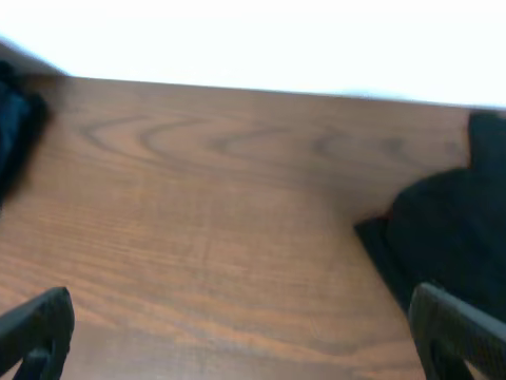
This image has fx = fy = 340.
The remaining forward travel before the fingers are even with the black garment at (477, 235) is 245 mm.
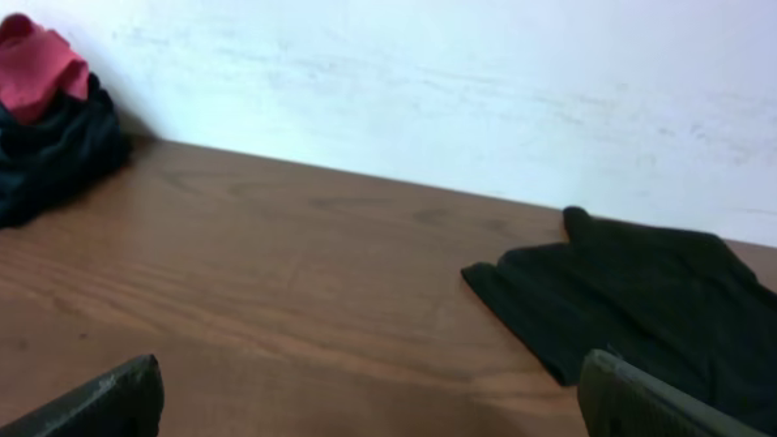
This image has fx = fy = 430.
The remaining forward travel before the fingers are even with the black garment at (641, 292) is 297 mm.
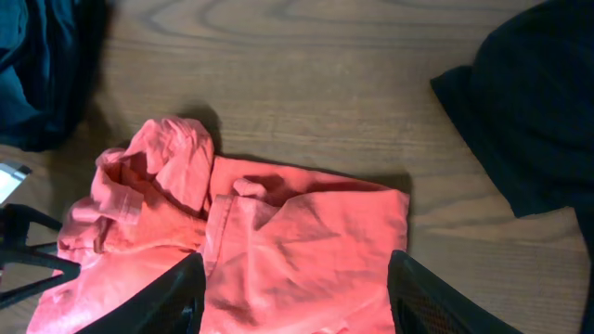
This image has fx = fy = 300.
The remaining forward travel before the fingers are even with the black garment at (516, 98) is 204 mm.
